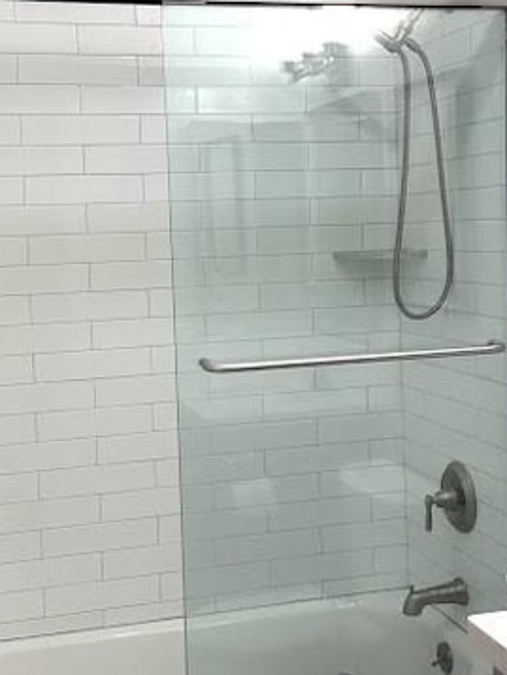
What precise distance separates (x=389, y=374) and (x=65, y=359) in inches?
41.2

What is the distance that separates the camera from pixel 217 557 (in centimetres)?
248

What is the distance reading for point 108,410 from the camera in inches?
125

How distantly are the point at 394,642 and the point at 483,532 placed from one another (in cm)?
33

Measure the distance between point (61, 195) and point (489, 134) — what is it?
1232 mm

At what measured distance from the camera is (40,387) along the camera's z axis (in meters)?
3.13

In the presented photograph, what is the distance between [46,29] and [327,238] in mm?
1139

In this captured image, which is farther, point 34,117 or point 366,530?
point 34,117

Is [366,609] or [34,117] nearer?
[366,609]

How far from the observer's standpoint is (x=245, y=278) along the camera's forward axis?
7.91 ft

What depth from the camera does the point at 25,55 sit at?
302 cm

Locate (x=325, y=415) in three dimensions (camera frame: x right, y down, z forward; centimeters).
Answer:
(16, 18, 250)

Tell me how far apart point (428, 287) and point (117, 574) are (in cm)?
133

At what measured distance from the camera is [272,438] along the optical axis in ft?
8.09

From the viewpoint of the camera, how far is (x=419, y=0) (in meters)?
2.42

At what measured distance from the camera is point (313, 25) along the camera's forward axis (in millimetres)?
2383

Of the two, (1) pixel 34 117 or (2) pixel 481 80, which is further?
(1) pixel 34 117

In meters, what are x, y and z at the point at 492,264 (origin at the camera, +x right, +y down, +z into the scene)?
(0.57, -0.17, 2.59)

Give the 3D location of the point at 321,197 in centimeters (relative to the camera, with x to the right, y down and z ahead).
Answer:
(15, -31, 243)

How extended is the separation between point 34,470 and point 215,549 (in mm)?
862

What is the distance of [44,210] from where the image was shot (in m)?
3.09
